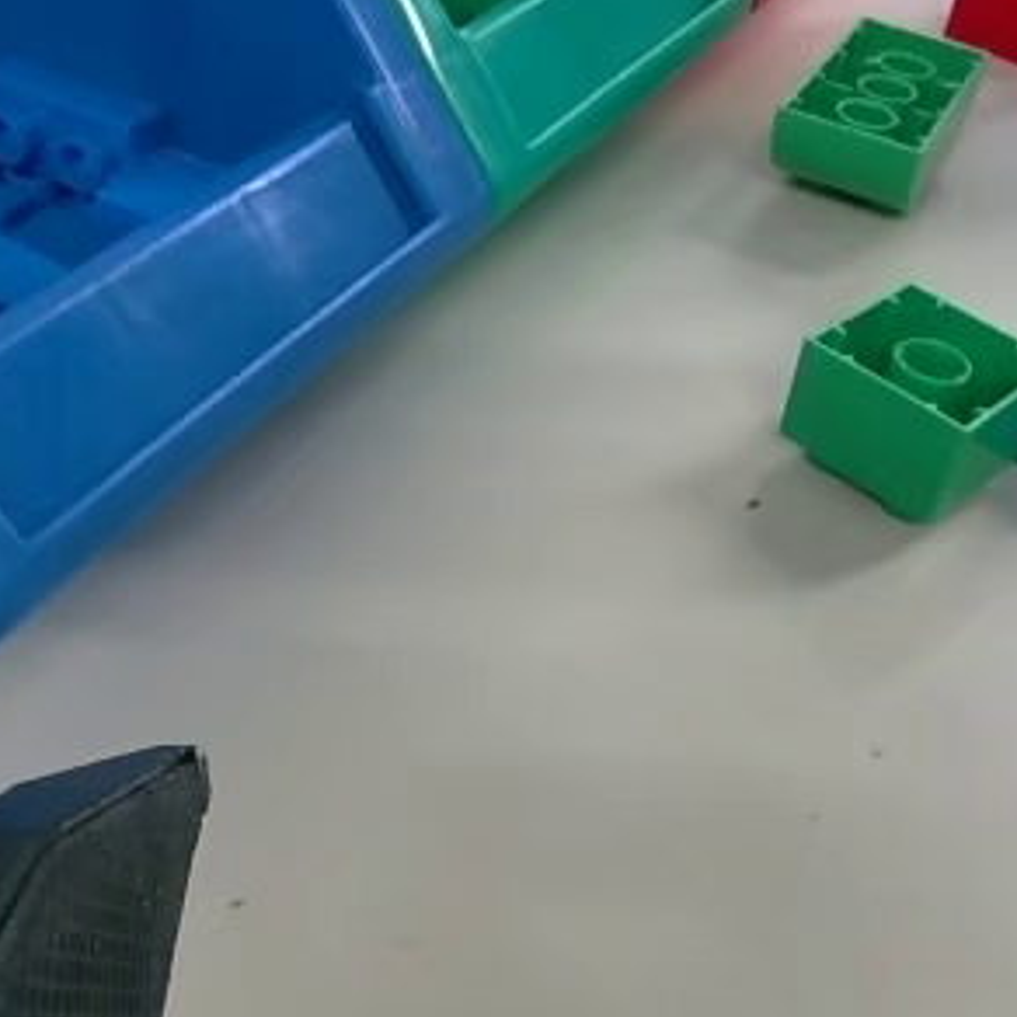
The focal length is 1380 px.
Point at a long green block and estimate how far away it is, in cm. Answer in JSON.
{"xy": [872, 120], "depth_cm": 29.6}
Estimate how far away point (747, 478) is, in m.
0.23
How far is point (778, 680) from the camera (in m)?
0.20
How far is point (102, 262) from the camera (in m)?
0.17
